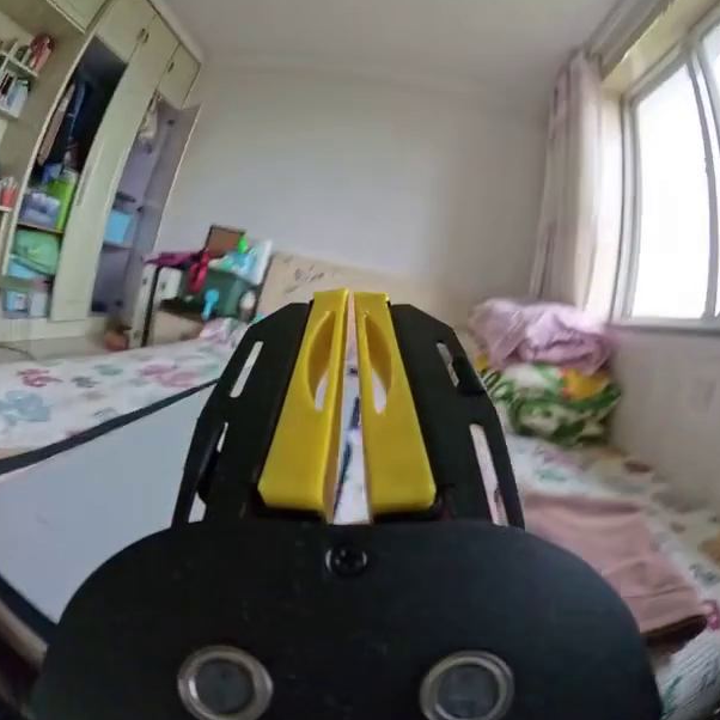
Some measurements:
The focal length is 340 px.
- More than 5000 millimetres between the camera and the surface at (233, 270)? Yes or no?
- no
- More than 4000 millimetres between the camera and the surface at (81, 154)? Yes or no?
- no
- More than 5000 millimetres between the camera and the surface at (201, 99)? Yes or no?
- no
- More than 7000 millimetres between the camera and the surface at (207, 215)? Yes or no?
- no
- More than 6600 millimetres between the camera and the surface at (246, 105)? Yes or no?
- no
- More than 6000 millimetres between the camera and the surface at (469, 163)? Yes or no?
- no
